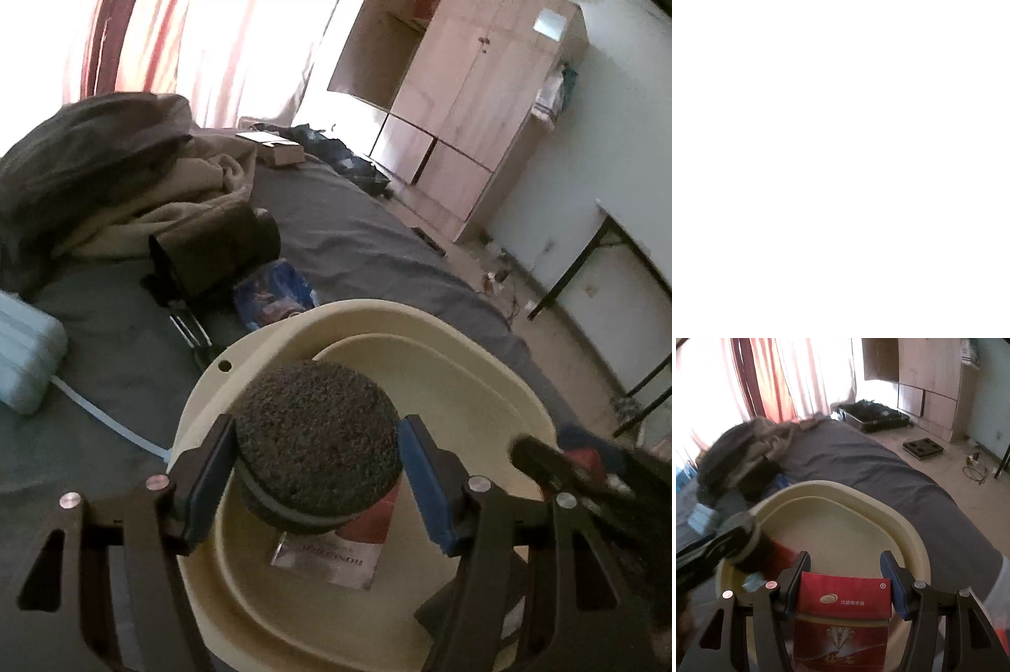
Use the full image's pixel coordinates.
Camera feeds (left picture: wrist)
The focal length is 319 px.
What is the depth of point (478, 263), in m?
1.606
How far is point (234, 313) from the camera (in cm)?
23.3
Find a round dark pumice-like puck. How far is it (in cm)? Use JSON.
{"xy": [315, 430], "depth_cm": 11.6}
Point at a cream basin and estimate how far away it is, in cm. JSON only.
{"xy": [470, 362], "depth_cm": 22.8}
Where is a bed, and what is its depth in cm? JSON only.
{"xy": [362, 243], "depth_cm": 34.0}
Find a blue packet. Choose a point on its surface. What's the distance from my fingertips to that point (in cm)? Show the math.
Where the fingertips would meet: at (316, 419), depth: about 13.1 cm
Blue packet: at (276, 295), depth: about 24.3 cm
Forward = object depth - fingertip depth = 24.3 - 13.1 = 11.2 cm
Right of the fingertips: about -3.1 cm
Down from the fingertips: about -6.6 cm
Total distance = sqrt(forward^2 + right^2 + down^2) = sqrt(11.2^2 + (-3.1)^2 + (-6.6)^2) = 13.4 cm
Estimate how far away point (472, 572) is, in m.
0.046
